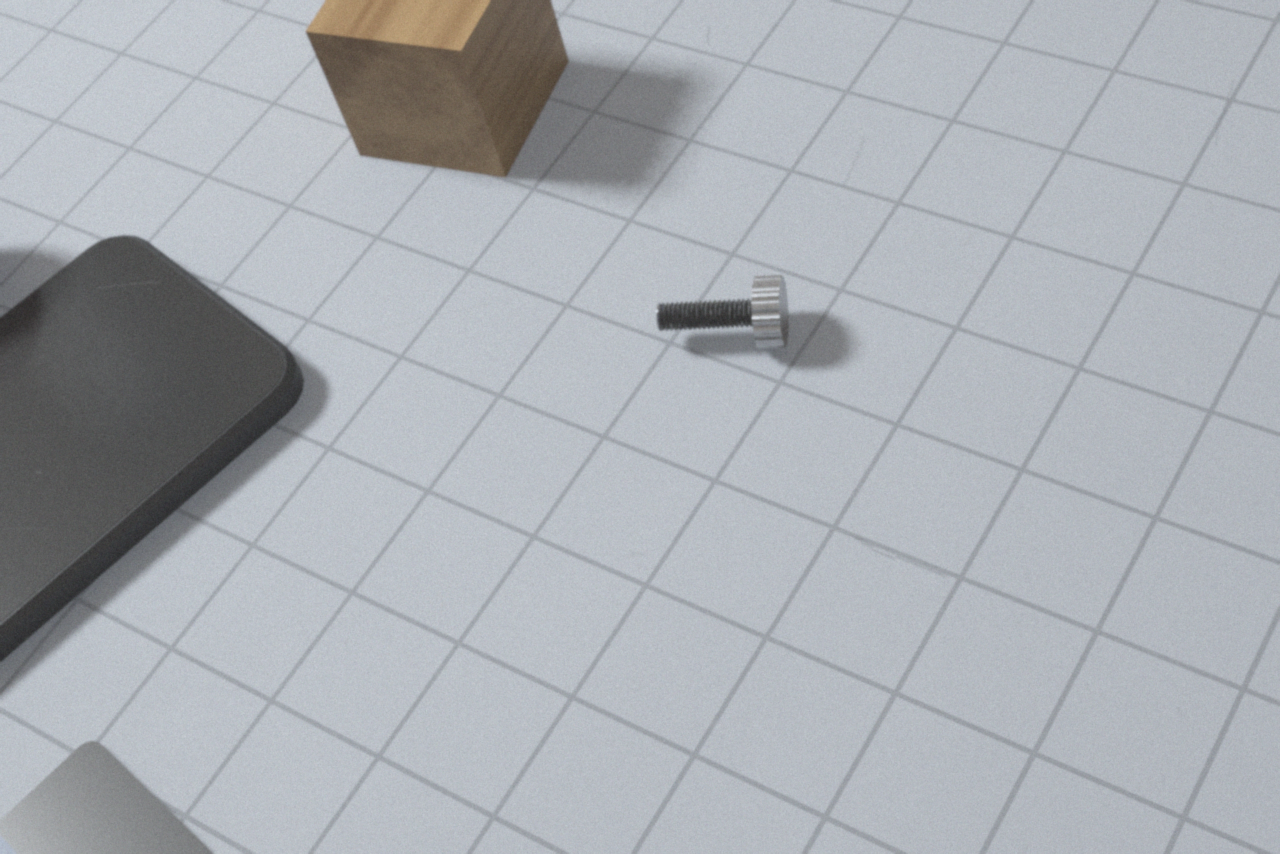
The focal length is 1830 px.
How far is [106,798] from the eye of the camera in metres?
0.33

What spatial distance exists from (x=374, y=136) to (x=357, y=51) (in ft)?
0.09

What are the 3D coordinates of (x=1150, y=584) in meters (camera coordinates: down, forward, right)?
(0.028, 0.320, 0.089)

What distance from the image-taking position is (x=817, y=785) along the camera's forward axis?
309 mm

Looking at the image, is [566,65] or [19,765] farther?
[566,65]

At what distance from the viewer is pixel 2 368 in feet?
1.29

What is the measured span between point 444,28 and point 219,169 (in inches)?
3.02

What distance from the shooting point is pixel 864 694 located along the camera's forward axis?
31.8cm

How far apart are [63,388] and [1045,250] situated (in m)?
0.21

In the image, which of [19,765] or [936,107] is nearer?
[19,765]

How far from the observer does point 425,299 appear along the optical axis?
0.39 metres

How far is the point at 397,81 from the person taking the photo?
1.302ft

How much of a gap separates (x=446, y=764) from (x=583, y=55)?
182 millimetres

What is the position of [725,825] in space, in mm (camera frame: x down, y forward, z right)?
(67, 308, 14)

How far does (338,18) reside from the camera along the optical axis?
0.40 metres

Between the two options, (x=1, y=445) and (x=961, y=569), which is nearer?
(x=961, y=569)

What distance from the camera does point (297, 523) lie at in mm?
364
